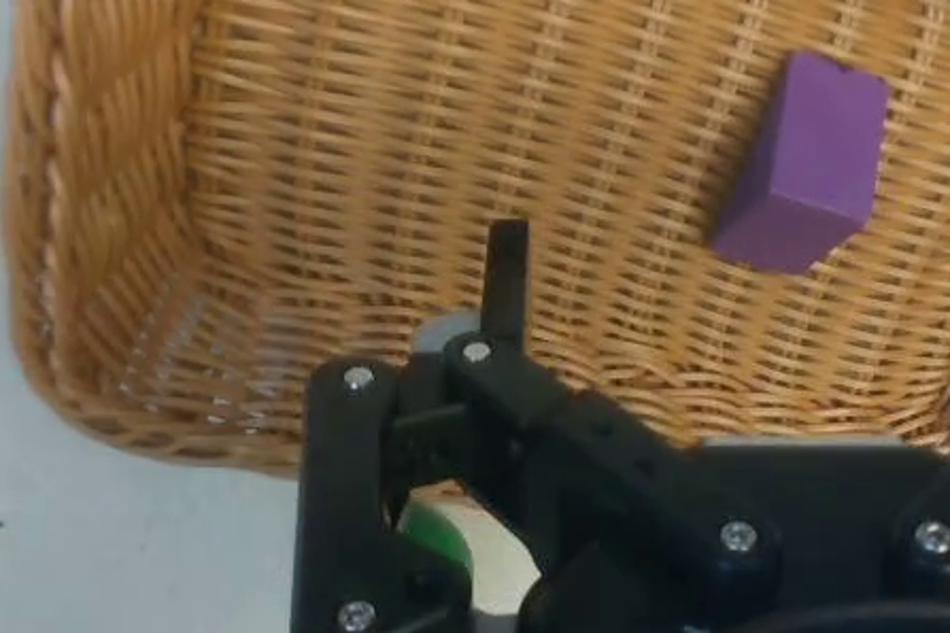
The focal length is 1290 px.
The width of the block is 4 centimetres.
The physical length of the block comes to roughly 6 centimetres.
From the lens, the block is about 33 centimetres away.
